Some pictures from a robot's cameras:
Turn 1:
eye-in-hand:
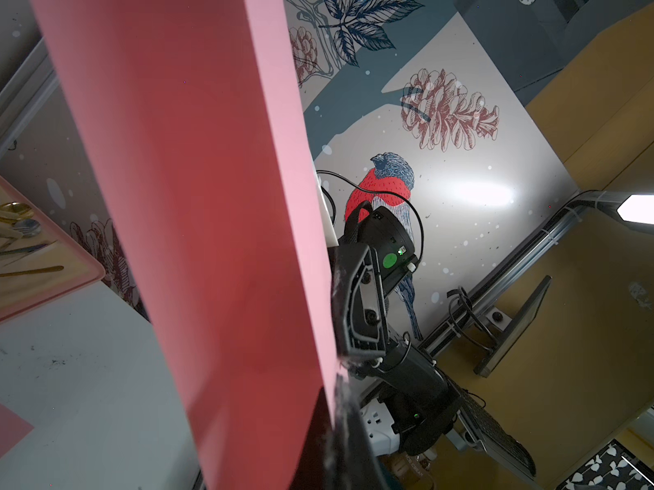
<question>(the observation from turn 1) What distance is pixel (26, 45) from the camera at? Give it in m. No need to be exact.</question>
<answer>0.55 m</answer>
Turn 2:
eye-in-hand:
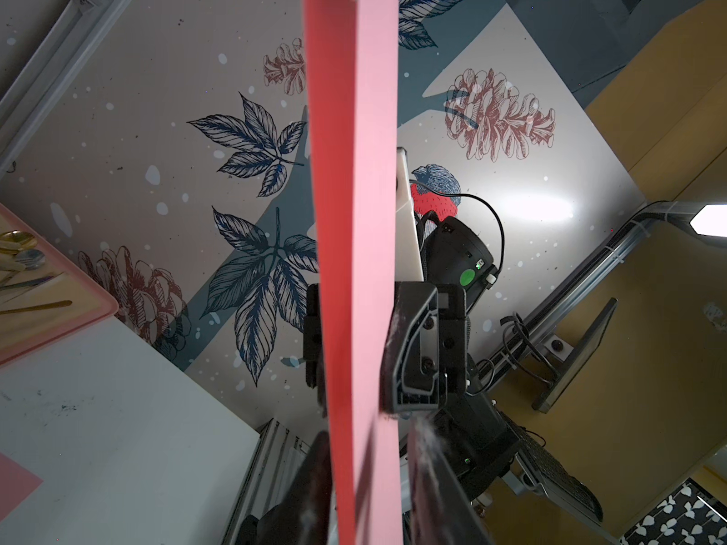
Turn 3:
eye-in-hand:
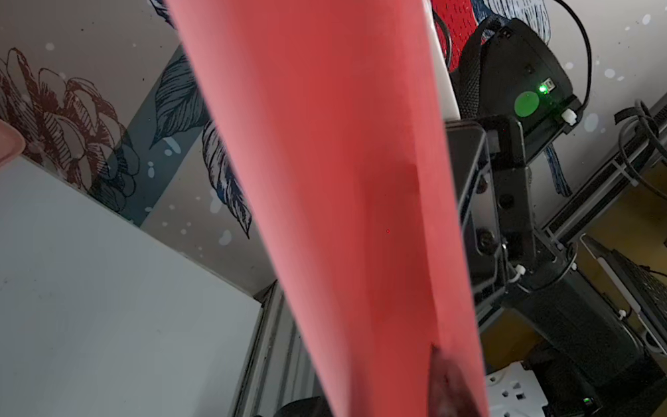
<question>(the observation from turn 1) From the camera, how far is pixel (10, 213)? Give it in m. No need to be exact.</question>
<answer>0.53 m</answer>
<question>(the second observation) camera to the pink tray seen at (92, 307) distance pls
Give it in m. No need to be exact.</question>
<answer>0.57 m</answer>
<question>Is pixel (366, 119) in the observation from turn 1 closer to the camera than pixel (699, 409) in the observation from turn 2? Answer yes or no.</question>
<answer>yes</answer>
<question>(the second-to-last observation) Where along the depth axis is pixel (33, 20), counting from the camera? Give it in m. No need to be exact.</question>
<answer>0.52 m</answer>
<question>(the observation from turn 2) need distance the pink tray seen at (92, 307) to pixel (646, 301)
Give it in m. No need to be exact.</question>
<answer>1.23 m</answer>
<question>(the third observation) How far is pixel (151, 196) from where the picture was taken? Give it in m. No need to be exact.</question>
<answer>0.72 m</answer>
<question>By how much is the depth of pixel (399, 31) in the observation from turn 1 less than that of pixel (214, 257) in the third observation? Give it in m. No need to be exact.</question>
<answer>0.18 m</answer>
